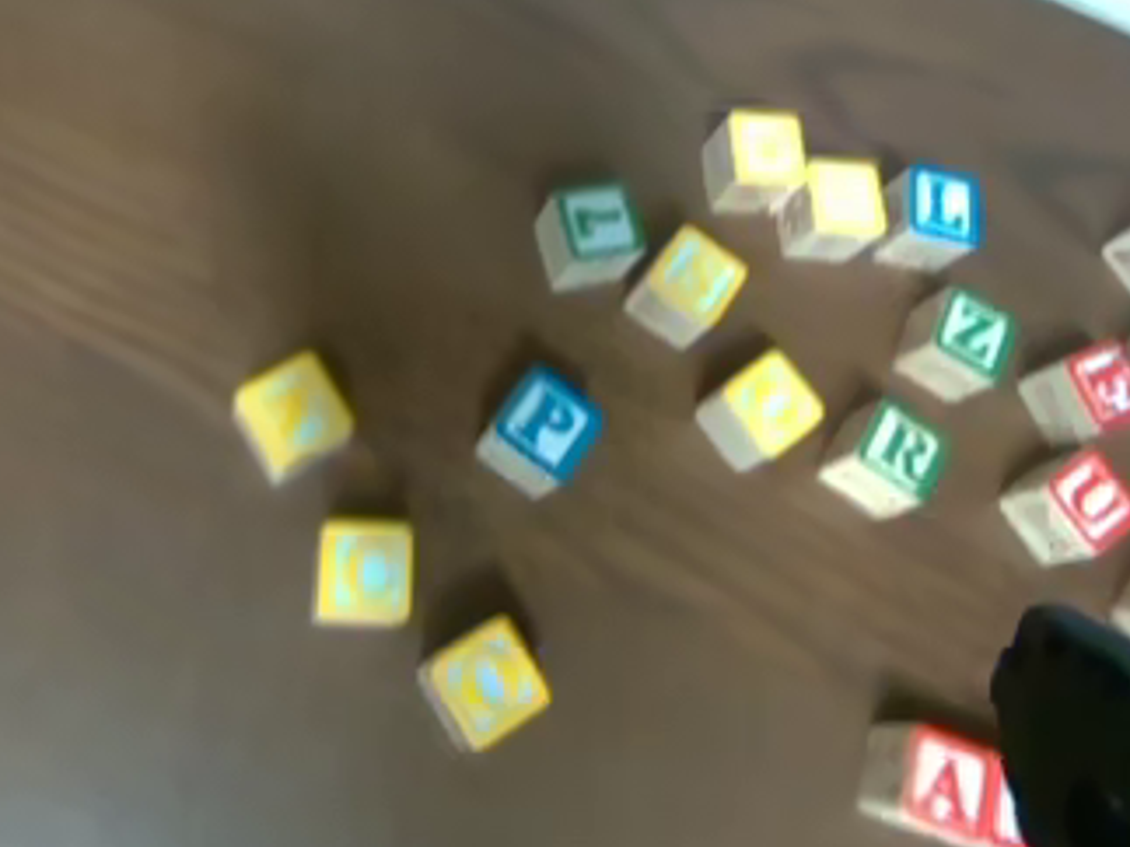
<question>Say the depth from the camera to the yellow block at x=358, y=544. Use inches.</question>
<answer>The yellow block at x=358, y=544 sits about 14.5 inches away.</answer>
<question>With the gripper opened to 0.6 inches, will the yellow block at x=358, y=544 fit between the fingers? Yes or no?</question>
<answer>No</answer>
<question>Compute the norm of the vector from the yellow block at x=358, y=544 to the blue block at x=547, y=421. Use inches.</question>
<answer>Looks like 3.0 inches.</answer>
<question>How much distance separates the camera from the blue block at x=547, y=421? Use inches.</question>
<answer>15.5 inches.</answer>
